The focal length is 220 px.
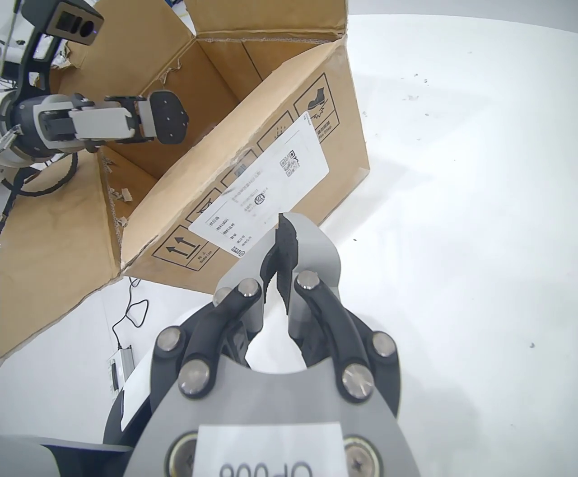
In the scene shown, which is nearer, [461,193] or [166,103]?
[461,193]

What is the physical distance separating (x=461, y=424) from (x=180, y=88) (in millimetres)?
478

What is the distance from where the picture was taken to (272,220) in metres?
0.211

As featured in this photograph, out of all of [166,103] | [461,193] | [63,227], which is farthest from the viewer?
[166,103]

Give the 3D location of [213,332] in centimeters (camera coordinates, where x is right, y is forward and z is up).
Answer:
(-2.1, 6.8, -3.2)

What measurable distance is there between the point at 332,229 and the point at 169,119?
0.237 m

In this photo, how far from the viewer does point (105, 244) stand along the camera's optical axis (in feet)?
0.542

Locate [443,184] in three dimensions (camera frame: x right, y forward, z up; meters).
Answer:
(0.178, 0.224, 0.051)

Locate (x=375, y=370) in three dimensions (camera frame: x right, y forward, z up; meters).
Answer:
(0.030, 0.066, -0.044)

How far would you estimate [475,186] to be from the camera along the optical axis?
0.208 m

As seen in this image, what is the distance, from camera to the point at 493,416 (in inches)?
5.64

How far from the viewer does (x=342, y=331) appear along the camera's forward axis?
2.76 inches

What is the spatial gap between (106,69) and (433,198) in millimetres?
412

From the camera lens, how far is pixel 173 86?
0.293 meters

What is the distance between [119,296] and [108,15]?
439 mm

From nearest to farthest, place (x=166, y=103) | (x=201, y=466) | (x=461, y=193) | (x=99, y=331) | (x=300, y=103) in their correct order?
1. (x=201, y=466)
2. (x=300, y=103)
3. (x=461, y=193)
4. (x=166, y=103)
5. (x=99, y=331)

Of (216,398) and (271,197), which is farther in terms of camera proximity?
(271,197)

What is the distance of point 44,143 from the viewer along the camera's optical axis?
0.174m

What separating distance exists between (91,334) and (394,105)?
672 mm

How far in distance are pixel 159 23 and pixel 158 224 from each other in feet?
0.927

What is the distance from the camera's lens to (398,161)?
0.843ft

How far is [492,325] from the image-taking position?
0.165 metres
